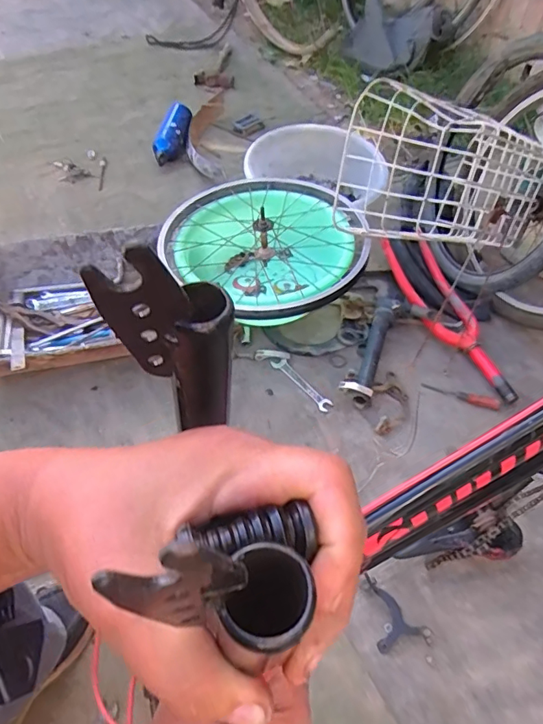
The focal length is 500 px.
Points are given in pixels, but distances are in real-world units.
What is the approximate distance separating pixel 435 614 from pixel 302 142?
3.383ft

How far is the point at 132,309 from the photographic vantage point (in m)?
0.180

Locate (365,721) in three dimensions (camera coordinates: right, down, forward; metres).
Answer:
(0.124, 0.474, 0.662)

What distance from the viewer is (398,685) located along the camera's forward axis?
696 millimetres

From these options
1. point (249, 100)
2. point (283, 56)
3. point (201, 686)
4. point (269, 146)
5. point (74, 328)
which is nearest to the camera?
point (201, 686)

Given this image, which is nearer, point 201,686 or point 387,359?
point 201,686

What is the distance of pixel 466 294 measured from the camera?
3.456 ft

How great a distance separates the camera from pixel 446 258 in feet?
3.492

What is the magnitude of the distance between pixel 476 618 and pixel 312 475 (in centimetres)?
72.4

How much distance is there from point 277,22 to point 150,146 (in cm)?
68.9

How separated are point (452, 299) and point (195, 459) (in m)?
0.908

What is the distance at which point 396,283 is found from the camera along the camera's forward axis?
3.624 feet

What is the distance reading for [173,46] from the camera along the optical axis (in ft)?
5.346

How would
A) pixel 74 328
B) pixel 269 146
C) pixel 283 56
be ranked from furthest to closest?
pixel 283 56 → pixel 269 146 → pixel 74 328

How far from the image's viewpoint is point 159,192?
1278 mm

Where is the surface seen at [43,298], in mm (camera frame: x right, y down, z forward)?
(-488, -136, 1074)

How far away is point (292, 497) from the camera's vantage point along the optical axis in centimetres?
17.0

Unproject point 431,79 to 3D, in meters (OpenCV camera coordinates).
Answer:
(0.477, -0.839, 1.493)

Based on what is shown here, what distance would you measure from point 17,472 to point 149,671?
9.9 cm

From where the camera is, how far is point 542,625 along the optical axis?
73.0cm

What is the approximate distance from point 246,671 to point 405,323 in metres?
0.945

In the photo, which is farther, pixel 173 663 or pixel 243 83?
pixel 243 83
